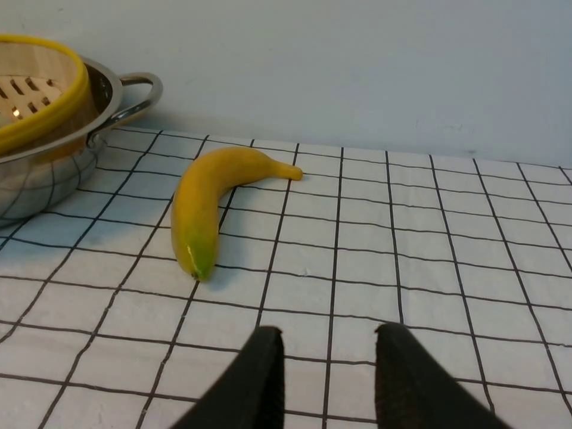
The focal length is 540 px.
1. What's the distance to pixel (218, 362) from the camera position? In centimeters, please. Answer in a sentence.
It's roughly 32.6 cm from the lens.
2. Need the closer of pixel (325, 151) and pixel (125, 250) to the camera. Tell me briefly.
Looks like pixel (125, 250).
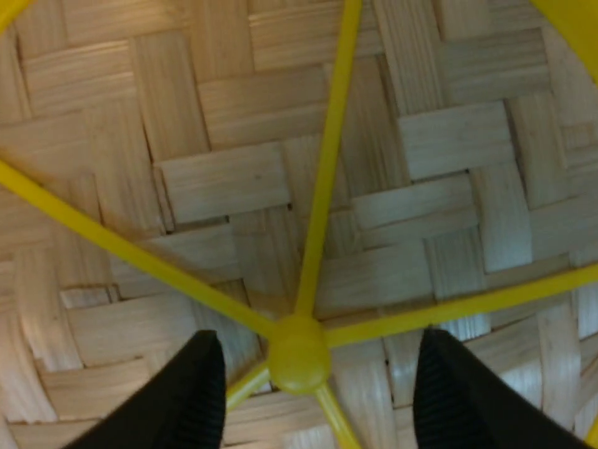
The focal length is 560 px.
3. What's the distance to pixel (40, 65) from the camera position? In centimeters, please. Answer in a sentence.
It's roughly 12.7 cm from the lens.
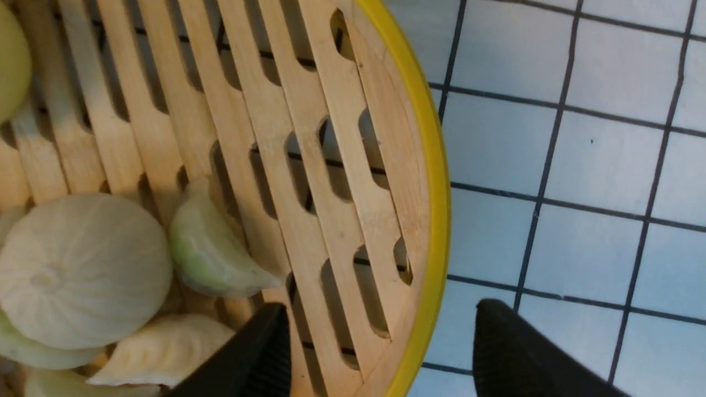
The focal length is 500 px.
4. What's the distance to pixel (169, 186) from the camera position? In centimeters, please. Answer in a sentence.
It's roughly 18.5 cm from the lens.
